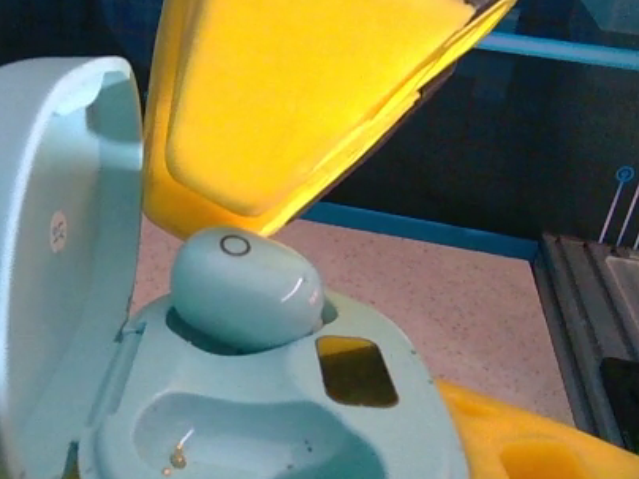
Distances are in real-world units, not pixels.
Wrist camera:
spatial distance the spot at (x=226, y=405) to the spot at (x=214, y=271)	1.8 cm
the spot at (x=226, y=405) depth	6.9 cm
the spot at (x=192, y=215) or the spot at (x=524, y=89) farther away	The spot at (x=524, y=89)
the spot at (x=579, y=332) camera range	56.4 cm
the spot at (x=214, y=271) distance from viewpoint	7.9 cm
